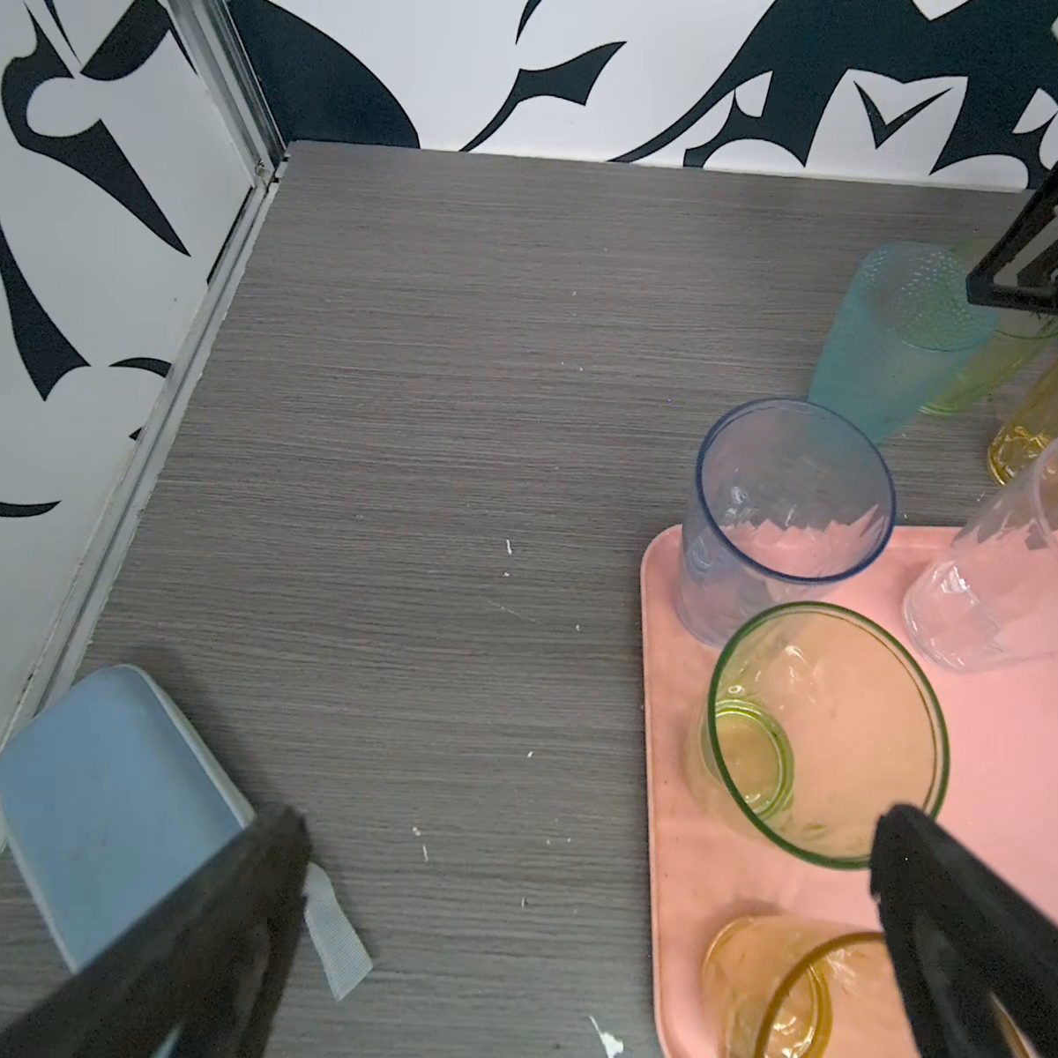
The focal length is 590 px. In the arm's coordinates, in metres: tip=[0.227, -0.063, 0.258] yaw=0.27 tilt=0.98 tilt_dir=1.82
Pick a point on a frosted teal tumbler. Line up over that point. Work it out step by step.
Frosted teal tumbler: pixel (877, 368)
Going straight down, the gripper lands at: (567, 860)
Gap right in the image ≈ 0.180 m
Gap up in the image ≈ 0.233 m
Image right, in the arm's axes = (cos(yaw), sin(yaw)) = (cos(0.27), sin(0.27)) = (0.964, 0.267)
Image up, in the arm's axes = (-sin(yaw), cos(yaw)) = (-0.267, 0.964)
Move = gap right · image right + gap up · image up = 0.180 · (0.964, 0.267) + 0.233 · (-0.267, 0.964) = (0.111, 0.273) m
New position = tip + move = (0.227, -0.063) + (0.111, 0.273) = (0.338, 0.210) m
Distance to move = √(0.111² + 0.273²) = 0.295 m
Lined up before the move (within 0.02 m)? 0.295 ≥ 0.02, so no
